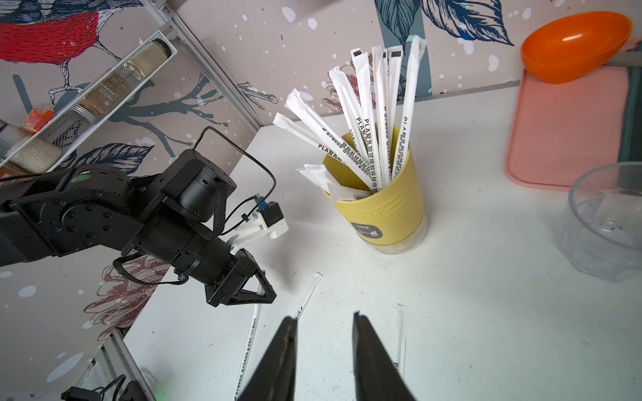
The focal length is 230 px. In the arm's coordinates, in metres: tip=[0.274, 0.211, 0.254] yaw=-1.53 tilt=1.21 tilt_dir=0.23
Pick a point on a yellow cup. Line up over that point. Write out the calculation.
Yellow cup: pixel (389, 208)
Spot straight below the gripper: (416, 375)
Gap right in the image ≈ 0.023 m, ignoring height (the point only appears left of the landing spot because of the viewpoint)
Gap up in the image ≈ 0.133 m
Image right, in the arm's axes = (cos(yaw), sin(yaw)) = (cos(-1.53), sin(-1.53)) = (0.041, -0.999)
Image up, in the arm's axes = (-sin(yaw), cos(yaw)) = (0.999, 0.041)
Move = gap right · image right + gap up · image up = 0.023 · (0.041, -0.999) + 0.133 · (0.999, 0.041) = (0.134, -0.018) m
Goal = tip + move = (0.274, 0.211) + (0.134, -0.018) = (0.408, 0.193) m
Distance to move = √(0.134² + (-0.018)²) = 0.135 m
Lined up before the move (within 0.02 m)? 0.135 ≥ 0.02, so no
